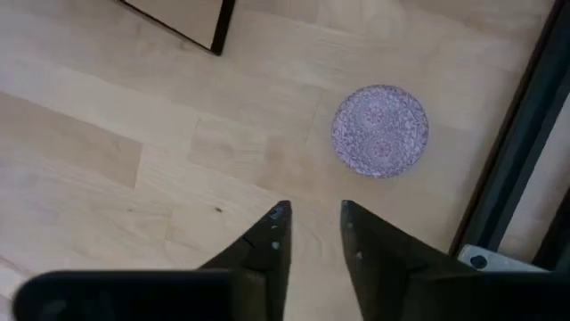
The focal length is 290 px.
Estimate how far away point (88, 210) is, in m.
0.303
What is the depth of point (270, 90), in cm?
24.2
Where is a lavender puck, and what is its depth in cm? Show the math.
Location: (379, 131)
Endpoints: (332, 131), (428, 131)
Size in the image = 428 - 332 = 96 px
Real size ≈ 6.0 cm
Distance from the camera = focal length × real size / size in the image = 290 × 6.0 / 96 = 18.1 cm
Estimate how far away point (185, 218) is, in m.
0.274
